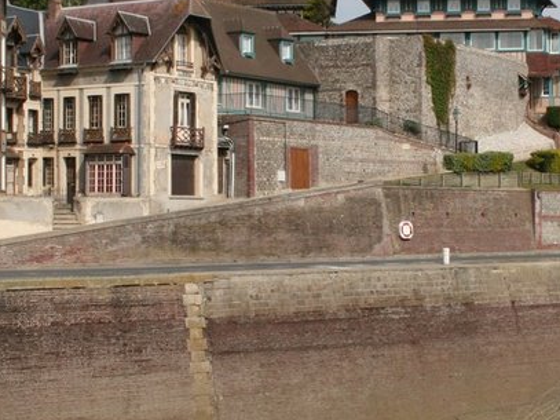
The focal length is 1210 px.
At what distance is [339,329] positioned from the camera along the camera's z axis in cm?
2874

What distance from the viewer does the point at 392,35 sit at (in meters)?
54.8

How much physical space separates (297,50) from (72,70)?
548 inches

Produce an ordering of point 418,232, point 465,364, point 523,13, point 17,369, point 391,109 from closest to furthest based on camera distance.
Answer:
point 17,369 < point 465,364 < point 418,232 < point 391,109 < point 523,13

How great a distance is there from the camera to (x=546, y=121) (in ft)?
217

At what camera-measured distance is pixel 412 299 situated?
99.1ft

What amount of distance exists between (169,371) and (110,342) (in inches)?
55.6

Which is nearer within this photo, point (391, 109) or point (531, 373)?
point (531, 373)

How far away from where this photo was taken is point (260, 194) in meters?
45.6

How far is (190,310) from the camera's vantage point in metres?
26.8

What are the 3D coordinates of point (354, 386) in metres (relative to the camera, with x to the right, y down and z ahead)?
(1.73, 4.10, 28.22)

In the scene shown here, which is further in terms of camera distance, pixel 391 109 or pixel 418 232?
pixel 391 109

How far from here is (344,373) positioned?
28.2 meters

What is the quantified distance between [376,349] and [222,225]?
918 cm

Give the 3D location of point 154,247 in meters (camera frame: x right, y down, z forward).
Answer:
(-3.61, 1.07, 35.15)

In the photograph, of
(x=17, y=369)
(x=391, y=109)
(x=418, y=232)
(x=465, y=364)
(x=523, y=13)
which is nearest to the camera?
(x=17, y=369)

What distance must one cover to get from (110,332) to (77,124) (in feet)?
63.3

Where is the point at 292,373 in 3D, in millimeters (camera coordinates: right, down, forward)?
(284, 3709, 27493)

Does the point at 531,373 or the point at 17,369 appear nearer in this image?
the point at 17,369

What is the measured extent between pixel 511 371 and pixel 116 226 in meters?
11.7

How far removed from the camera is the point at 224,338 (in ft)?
88.6

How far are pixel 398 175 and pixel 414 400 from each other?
2199 centimetres

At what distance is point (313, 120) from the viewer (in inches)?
1974
